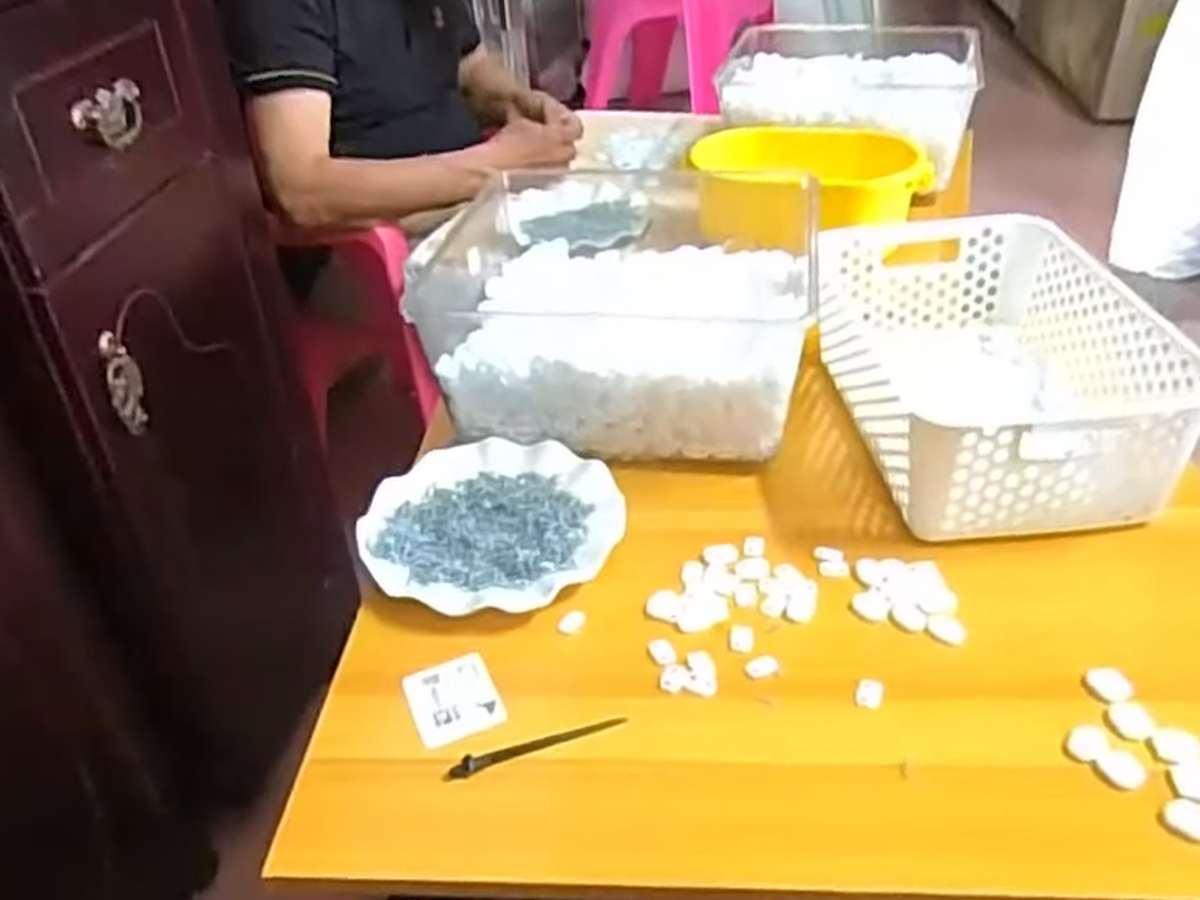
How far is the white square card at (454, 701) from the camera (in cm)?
60.8
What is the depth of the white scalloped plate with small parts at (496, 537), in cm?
72.6
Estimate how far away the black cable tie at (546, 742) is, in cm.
56.9
